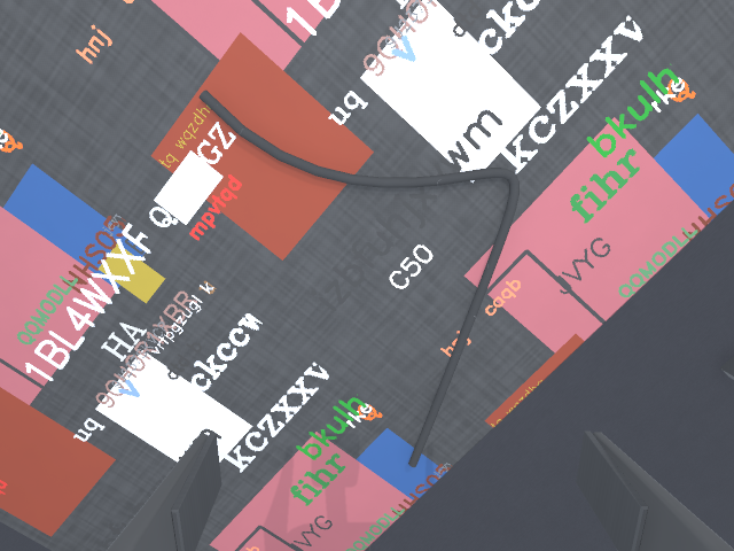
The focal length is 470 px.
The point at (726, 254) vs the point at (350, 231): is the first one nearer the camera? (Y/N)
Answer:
N
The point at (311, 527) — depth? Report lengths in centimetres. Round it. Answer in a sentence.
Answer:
In camera coordinates, the point at (311, 527) has a depth of 40 centimetres.
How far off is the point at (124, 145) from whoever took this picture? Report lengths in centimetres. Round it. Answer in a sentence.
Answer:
Seen from the camera, the point at (124, 145) lies at a depth of 31 centimetres.
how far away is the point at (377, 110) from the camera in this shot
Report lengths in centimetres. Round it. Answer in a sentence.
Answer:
Seen from the camera, the point at (377, 110) lies at a depth of 31 centimetres.
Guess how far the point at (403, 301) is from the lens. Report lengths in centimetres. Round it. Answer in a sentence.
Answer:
The photo places the point at (403, 301) at a depth of 35 centimetres.
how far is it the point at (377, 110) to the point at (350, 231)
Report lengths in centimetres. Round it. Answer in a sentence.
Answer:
Measured in 3D, the distance from the point at (377, 110) to the point at (350, 231) is 8 centimetres.
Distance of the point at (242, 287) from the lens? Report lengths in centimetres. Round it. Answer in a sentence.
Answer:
The camera sees the point at (242, 287) at a depth of 34 centimetres.
